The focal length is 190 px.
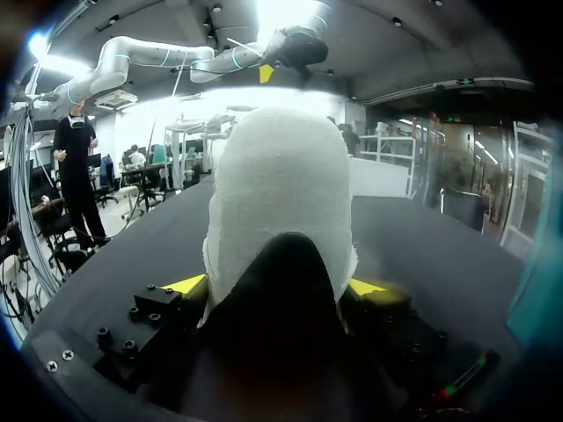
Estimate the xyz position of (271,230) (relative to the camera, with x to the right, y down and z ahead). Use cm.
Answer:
(-0.2, 0.7, 7.4)

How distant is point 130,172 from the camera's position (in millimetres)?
1583

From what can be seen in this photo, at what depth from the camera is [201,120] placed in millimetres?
1640

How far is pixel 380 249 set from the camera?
0.642ft

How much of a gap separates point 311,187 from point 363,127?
5.606 meters

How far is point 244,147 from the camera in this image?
0.247 ft

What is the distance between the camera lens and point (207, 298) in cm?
9.5

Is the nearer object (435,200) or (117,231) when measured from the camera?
(117,231)

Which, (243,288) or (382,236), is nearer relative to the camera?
(243,288)

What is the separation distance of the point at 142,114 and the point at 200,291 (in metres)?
5.117

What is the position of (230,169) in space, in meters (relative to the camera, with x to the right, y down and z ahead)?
(-0.019, -0.019, 0.077)

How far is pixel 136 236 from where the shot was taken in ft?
0.673

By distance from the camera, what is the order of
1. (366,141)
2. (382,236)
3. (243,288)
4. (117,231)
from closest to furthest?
1. (243,288)
2. (382,236)
3. (117,231)
4. (366,141)

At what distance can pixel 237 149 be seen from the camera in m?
0.076

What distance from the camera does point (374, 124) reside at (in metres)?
4.284

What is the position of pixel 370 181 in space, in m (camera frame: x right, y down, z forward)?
(0.264, -0.088, 0.460)

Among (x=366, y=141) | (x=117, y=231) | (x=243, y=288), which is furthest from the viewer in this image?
(x=366, y=141)

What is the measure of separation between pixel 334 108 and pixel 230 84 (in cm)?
280.0

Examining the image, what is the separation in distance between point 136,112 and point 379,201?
5.201m

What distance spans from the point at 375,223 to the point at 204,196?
0.368 meters

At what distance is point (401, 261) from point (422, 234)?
0.404 feet

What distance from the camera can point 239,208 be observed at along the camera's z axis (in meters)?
0.075

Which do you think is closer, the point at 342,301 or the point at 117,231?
the point at 342,301
